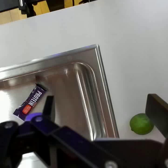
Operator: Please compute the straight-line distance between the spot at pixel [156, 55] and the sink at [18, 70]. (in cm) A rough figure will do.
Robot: 43
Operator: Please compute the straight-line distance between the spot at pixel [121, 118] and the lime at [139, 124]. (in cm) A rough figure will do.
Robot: 6
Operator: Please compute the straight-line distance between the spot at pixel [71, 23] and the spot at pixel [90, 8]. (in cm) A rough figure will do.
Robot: 7
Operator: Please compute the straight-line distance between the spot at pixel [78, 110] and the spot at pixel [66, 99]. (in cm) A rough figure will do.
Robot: 6
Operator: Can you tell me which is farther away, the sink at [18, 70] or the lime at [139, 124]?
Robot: lime
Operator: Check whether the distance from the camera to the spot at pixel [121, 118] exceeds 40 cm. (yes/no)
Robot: yes
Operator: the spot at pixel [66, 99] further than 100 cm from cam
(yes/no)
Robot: no
